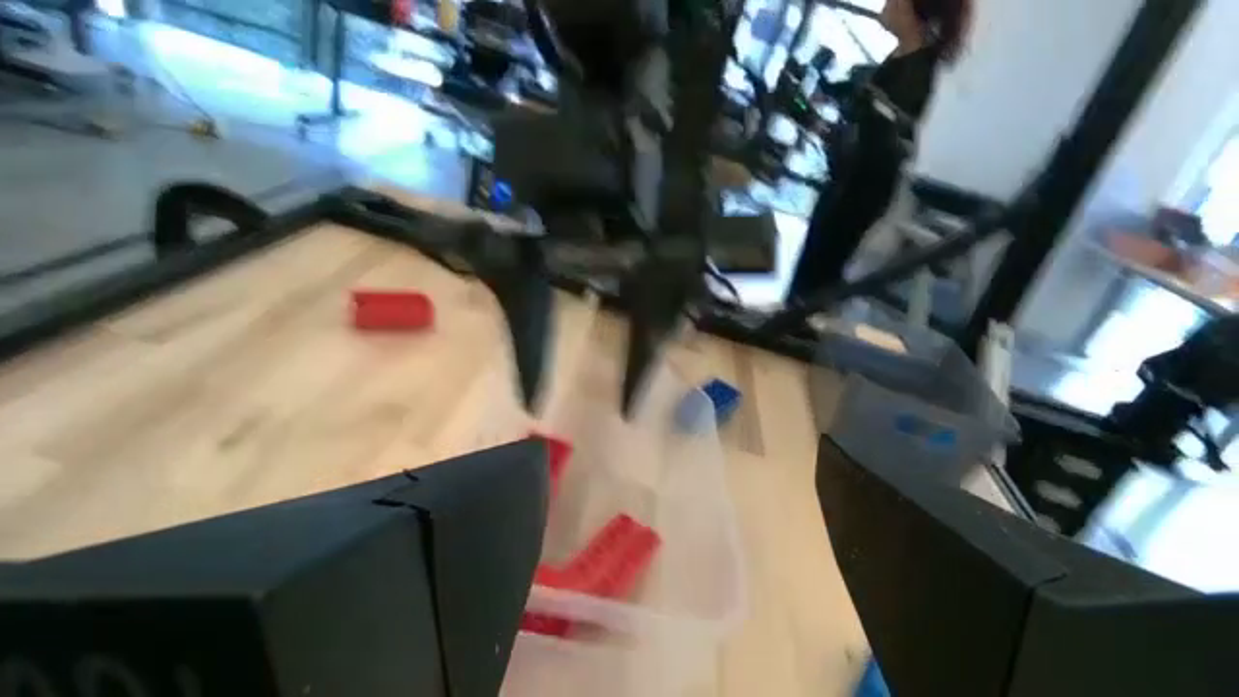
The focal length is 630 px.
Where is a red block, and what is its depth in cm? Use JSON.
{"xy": [390, 310], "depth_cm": 52.3}
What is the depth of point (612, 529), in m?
0.355
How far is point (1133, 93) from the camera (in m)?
0.560
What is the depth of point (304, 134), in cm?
368.4
